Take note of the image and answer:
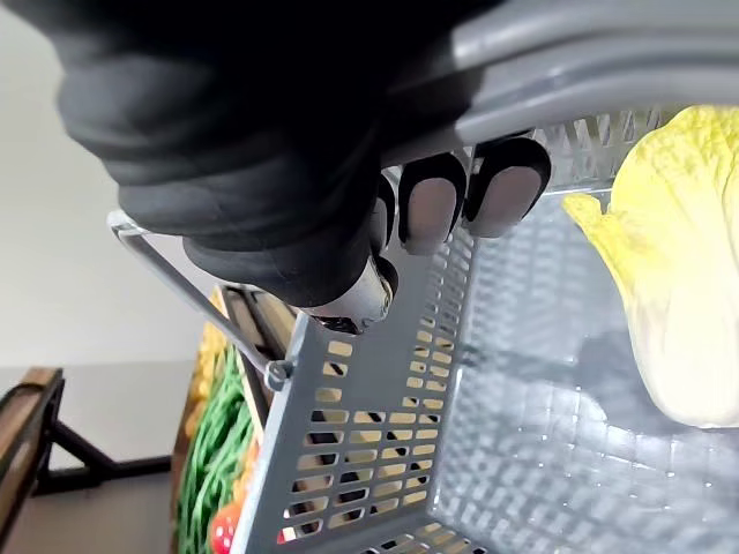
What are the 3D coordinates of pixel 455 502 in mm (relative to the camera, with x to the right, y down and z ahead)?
(80, 178, 291)

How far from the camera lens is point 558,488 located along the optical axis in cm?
25.1

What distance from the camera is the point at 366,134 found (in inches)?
2.46

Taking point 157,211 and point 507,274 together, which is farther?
point 507,274

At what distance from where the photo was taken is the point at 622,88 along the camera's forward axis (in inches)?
2.38

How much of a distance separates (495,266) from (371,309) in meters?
0.247

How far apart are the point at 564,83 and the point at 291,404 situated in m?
0.193

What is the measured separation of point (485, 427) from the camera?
297 millimetres

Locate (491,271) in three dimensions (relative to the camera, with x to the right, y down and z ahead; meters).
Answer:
(0.122, -0.016, 0.326)

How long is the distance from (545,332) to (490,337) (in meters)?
0.045

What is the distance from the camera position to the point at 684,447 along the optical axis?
21.6 cm

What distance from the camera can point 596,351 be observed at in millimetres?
261

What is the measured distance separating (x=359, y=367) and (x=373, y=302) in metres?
0.146

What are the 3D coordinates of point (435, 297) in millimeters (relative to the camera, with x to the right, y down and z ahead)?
(66, 7, 302)

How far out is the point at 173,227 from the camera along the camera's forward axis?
2.53 inches

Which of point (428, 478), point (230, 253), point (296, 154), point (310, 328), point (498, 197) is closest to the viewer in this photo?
point (296, 154)

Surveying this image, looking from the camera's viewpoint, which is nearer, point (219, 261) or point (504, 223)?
point (219, 261)

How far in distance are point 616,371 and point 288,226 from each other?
0.916 feet

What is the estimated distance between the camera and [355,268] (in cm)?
8.6

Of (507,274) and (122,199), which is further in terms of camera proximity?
(507,274)

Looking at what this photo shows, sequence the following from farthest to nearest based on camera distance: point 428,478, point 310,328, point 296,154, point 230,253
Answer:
1. point 428,478
2. point 310,328
3. point 230,253
4. point 296,154

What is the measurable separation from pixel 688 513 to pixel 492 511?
0.401 ft

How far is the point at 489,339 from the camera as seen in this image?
313mm
